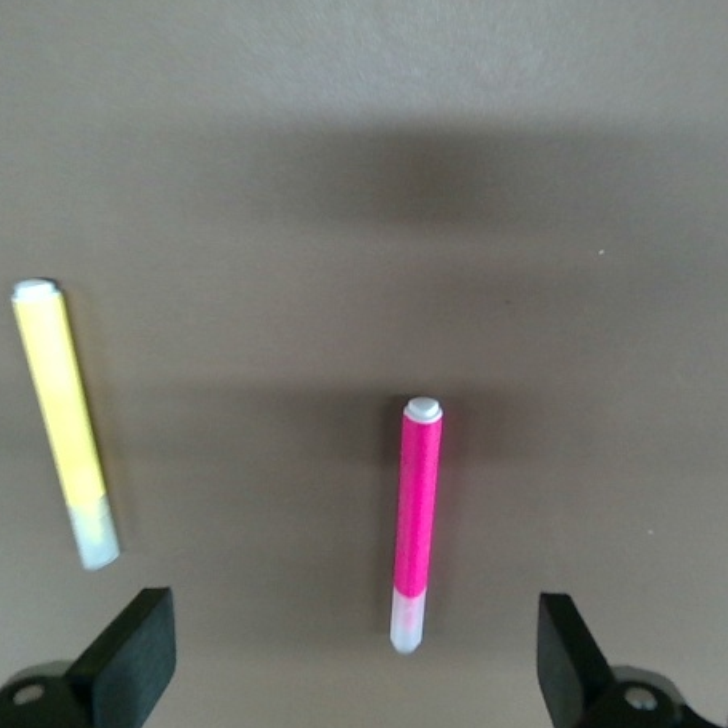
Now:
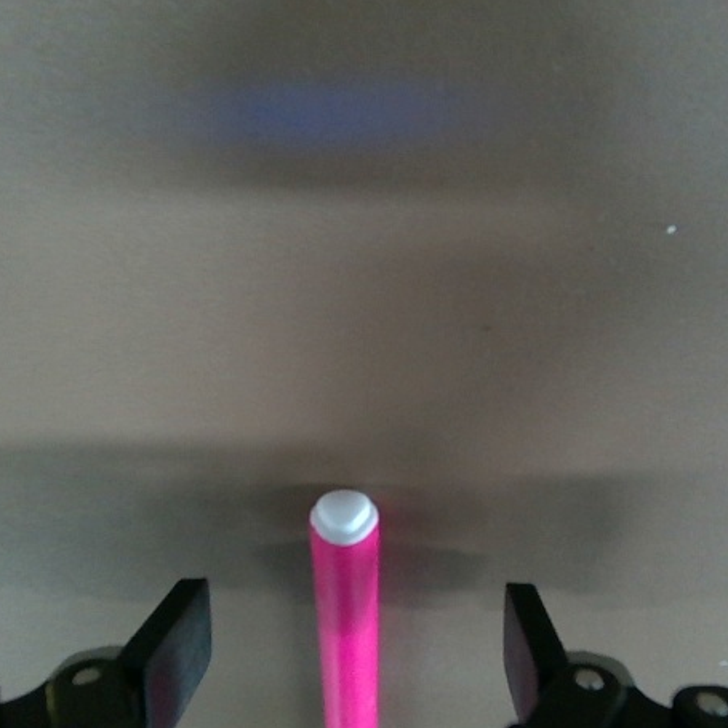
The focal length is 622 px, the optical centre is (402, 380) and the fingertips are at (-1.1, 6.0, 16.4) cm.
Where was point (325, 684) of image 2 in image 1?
[399, 529]
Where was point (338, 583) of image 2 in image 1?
[417, 451]
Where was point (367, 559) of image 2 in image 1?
[435, 437]
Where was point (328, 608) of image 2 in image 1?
[409, 469]
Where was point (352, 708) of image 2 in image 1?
[416, 546]
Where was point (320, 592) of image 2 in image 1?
[404, 459]
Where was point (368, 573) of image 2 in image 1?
[435, 445]
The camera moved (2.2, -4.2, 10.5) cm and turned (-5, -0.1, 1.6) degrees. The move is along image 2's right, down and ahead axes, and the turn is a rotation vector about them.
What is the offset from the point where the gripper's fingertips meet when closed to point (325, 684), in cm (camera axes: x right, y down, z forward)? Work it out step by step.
Match in image 1: (399, 529)
Lens distortion: small
With the camera's turn undone = (399, 529) rotated by (5, 0.1, -1.6) degrees = (403, 473)
Disparity in y = 473 - 684 = -211 px
Pixels from centre = 473 - 380 = 93 px
Depth = (focal length * move down - pixels from centre * move ahead) / disparity = (622 * (-4.2) - 93 * 10.5) / (-211) = (-2612.4 - 976.5) / (-211) = -3588.9 / (-211) = 17.0 cm
Right of the camera = (x - centre x) * depth / focal length = (325 - 402) * 17.0 / 622 = -2.1 cm
Down from the camera = (y - centre y) * depth / focal length = (684 - 380) * 17.0 / 622 = 8.3 cm
Offset = (right, down, depth) - fingertips = (-2.1, 8.3, 17.0) - (-1.1, 6.0, 16.4) = (-1.0, 2.3, 0.6) cm
If I closed now, would that point be between the fingertips? no
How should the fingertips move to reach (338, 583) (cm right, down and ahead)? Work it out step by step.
Match in image 1: (417, 451)
Lens distortion: small
With the camera's turn undone = (417, 451) rotated by (5, 0.1, -1.6) degrees = (419, 396)
Disparity in y = 396 - 583 = -187 px
Pixels from centre = 396 - 380 = 16 px
Depth = (focal length * move down - pixels from centre * move ahead) / disparity = (622 * (-4.2) - 16 * 10.5) / (-187) = (-2612.4 - 168) / (-187) = -2780.4 / (-187) = 14.9 cm
Right of the camera = (x - centre x) * depth / focal length = (338 - 402) * 14.9 / 622 = -1.5 cm
Down from the camera = (y - centre y) * depth / focal length = (583 - 380) * 14.9 / 622 = 4.9 cm
Offset = (right, down, depth) - fingertips = (-1.5, 4.9, 14.9) - (-1.1, 6.0, 16.4) = (-0.4, -1.1, -1.5) cm
If I closed now, would that point be between the fingertips? maybe
